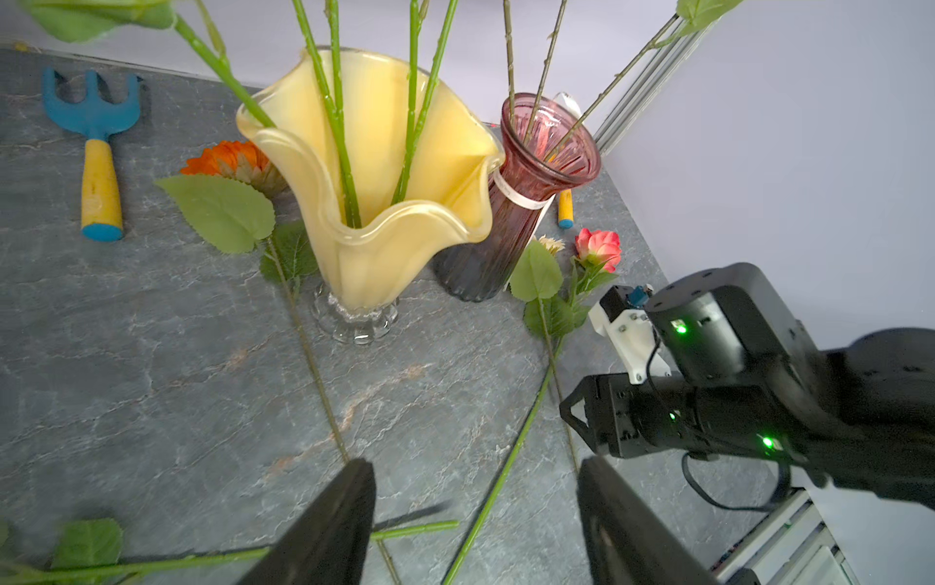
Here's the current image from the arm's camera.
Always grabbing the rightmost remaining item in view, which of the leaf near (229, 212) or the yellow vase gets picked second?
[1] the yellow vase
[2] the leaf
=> 2
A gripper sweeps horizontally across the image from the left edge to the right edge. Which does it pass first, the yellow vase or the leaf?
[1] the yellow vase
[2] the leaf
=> 2
